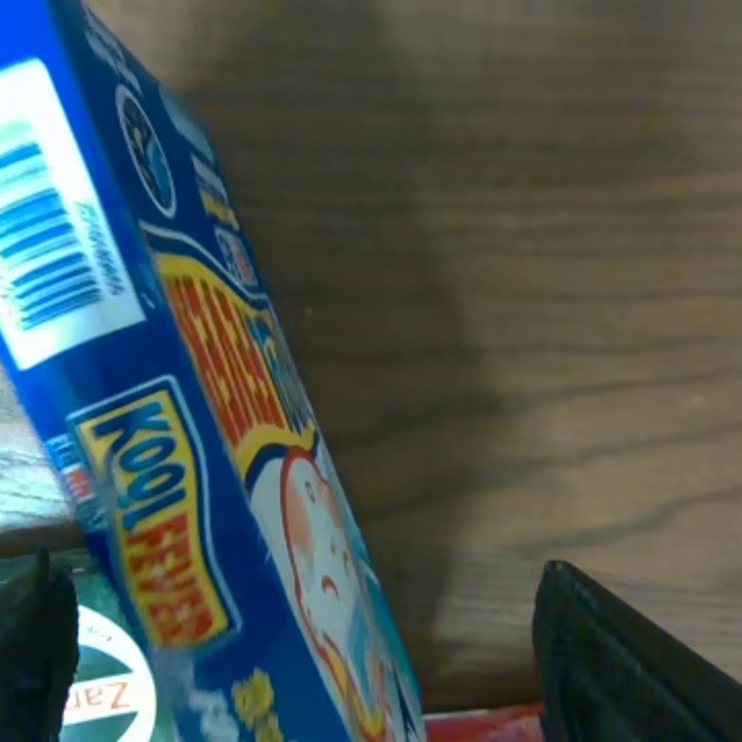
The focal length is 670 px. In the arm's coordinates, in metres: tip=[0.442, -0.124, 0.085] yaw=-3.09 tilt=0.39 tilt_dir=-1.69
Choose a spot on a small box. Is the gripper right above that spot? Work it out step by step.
Small box: at (60, 163)
Going straight down, the gripper lands at: (303, 613)
Error right in the picture ~ -0.031 m
Error up in the picture ~ 0.061 m
Picture right, in the arm's axes = (cos(yaw), sin(yaw)) = (cos(-3.09), sin(-3.09)) = (-0.999, -0.052)
Picture up, in the arm's axes = (-sin(yaw), cos(yaw)) = (0.052, -0.999)
Move = error right * picture right + error up * picture up = -0.031 * (-0.999, -0.052) + 0.061 * (0.052, -0.999) = (0.034, -0.059) m
New position = tip + move = (0.442, -0.124) + (0.034, -0.059) = (0.476, -0.183) m
Distance to move = sqrt(0.034**2 + (-0.059)**2) = 0.068 m
Lined up (within 0.02 m)? 0.068 >= 0.02, so no
